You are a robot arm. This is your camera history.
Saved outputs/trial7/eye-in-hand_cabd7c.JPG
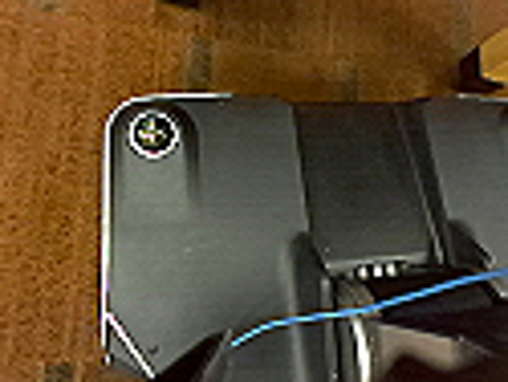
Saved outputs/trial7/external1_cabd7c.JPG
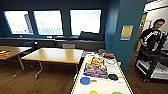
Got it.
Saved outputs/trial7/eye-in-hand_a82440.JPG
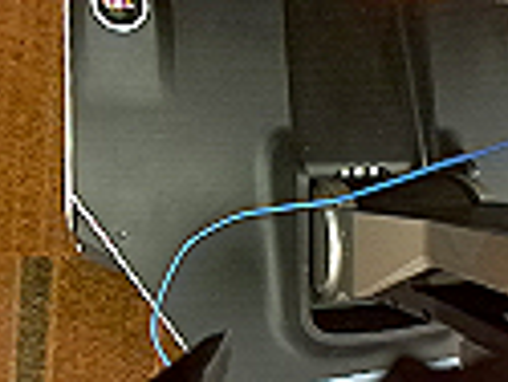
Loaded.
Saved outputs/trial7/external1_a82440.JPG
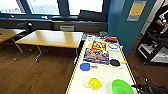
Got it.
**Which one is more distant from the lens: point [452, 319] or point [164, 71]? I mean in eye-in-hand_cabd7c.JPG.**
point [164, 71]

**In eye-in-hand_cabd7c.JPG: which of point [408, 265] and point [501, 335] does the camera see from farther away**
point [408, 265]

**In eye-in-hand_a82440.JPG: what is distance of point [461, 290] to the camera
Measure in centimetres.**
25.6

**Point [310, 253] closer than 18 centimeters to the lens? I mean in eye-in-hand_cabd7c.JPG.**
No.

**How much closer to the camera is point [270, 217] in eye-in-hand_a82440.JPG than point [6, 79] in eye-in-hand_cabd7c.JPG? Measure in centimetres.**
32.1

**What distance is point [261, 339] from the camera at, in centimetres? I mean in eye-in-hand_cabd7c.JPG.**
39.4

